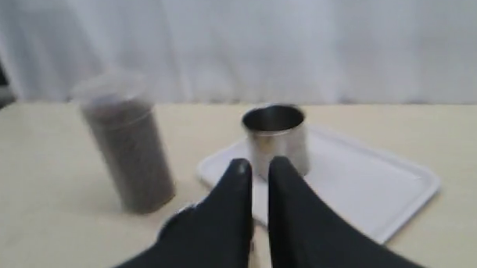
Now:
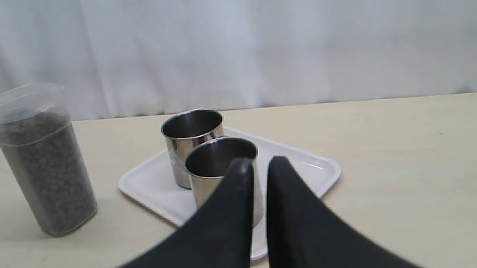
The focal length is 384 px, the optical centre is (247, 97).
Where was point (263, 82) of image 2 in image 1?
[345, 77]
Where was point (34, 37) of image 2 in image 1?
[120, 21]
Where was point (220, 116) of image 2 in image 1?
[303, 114]
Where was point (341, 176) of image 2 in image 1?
[439, 190]
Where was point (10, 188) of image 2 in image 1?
[93, 166]
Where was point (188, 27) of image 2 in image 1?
[269, 16]
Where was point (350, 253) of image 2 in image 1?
on the gripper
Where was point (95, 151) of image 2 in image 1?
[172, 137]
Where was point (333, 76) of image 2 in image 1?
[427, 74]
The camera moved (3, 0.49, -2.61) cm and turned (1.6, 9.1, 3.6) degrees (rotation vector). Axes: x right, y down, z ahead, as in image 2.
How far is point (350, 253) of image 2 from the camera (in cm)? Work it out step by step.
Match in image 1: it moves with the camera, so can't triangulate
Depth by eye: about 6.5 cm
